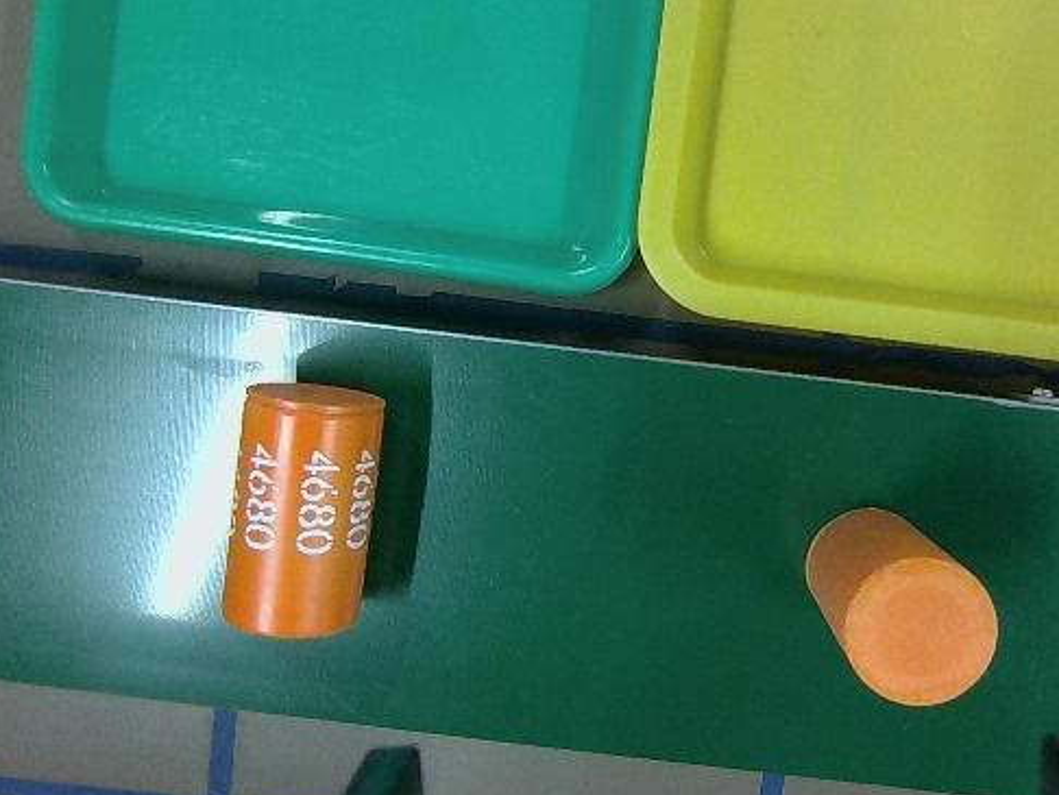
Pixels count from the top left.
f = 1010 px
- How broad is the toppled orange cylinder at (914, 617)? Round it.
- I'd estimate 4 cm.
- At what distance from the camera does the toppled orange cylinder at (914, 617) appear? Round it.
- Roughly 31 cm.
